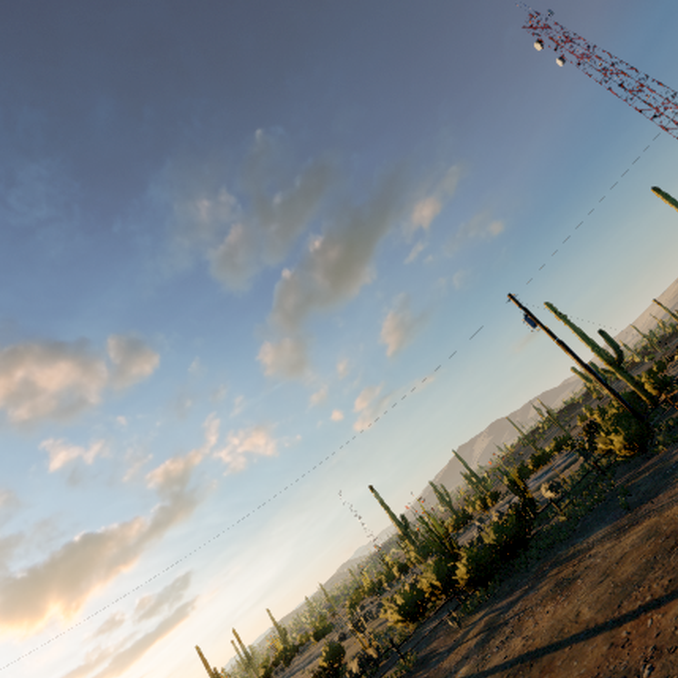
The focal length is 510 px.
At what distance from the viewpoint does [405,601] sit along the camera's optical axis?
22410 millimetres

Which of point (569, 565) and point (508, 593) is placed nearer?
point (569, 565)

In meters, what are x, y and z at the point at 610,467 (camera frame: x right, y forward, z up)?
(11.10, 20.45, -5.21)

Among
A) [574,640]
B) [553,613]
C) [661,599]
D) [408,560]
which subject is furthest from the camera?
[408,560]

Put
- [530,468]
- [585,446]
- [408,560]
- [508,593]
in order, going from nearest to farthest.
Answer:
[508,593], [585,446], [530,468], [408,560]

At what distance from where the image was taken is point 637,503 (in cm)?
1397

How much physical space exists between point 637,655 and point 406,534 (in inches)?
2204

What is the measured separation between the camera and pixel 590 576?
37.1 feet

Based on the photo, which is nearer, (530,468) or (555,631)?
(555,631)

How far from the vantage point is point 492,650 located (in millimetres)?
11706

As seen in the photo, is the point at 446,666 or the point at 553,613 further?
the point at 446,666

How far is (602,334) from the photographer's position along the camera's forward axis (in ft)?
104

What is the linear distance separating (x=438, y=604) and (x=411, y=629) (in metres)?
1.70

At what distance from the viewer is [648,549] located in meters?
10.1

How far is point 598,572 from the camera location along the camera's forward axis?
11132 mm

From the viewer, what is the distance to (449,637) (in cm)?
1610

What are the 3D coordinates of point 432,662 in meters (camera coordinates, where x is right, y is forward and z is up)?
(2.77, 14.86, -9.49)

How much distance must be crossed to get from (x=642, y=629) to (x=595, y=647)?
3.25ft

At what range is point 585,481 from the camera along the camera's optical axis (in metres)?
21.1

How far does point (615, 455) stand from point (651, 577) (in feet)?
50.9

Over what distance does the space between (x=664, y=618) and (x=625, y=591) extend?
211 cm

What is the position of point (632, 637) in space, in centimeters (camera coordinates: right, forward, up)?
(434, 741, -439)

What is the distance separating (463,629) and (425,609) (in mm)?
6635
